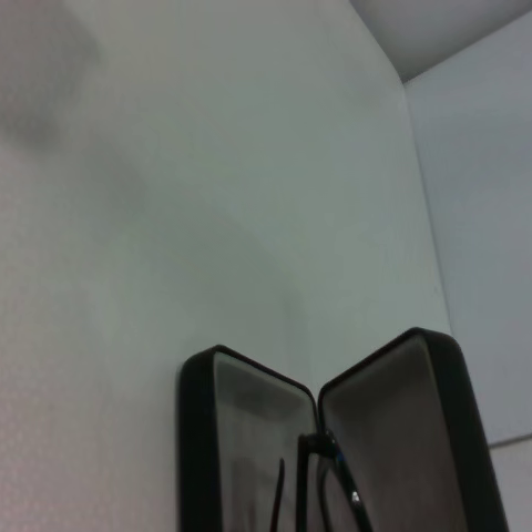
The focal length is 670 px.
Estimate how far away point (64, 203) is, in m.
0.209
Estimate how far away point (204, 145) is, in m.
0.296
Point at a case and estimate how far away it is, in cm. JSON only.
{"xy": [386, 454], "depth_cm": 23.1}
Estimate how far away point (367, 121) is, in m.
0.510
